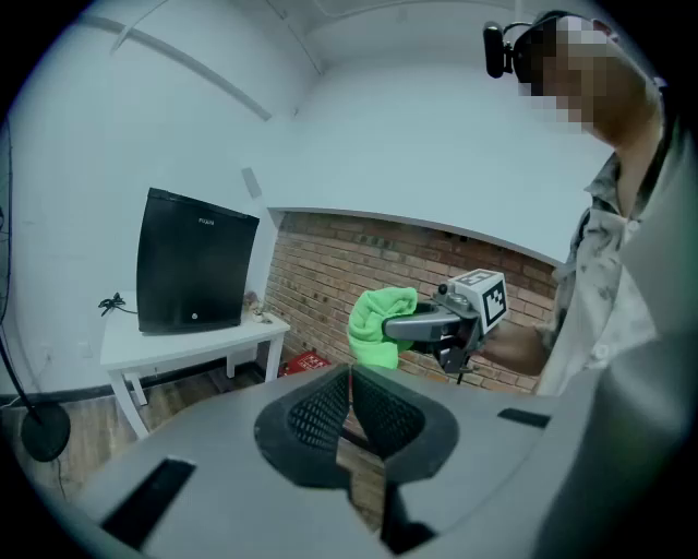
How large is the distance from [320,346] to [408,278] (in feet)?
2.302

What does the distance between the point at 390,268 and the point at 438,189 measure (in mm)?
452

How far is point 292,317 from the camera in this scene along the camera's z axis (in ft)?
3.778

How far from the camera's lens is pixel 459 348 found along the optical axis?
0.199m

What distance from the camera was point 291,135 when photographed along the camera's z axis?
1.105 metres

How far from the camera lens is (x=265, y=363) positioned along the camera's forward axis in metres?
1.244

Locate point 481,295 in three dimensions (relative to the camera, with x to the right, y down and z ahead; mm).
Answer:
(168, 20, 177)

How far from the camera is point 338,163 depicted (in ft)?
2.827

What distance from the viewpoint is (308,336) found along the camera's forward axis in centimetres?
108.4

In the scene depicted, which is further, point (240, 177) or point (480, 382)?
point (240, 177)

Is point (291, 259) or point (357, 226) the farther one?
point (291, 259)

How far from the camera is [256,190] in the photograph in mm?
1052

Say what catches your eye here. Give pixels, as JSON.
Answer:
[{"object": "fridge", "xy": [193, 263]}]

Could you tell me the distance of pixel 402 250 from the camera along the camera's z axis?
2.767 feet

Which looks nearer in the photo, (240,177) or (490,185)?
(490,185)

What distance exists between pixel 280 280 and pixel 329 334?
57.3cm

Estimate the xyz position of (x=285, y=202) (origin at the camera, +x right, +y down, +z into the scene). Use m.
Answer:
(-0.440, -0.533, 1.032)

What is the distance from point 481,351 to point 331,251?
0.935 m
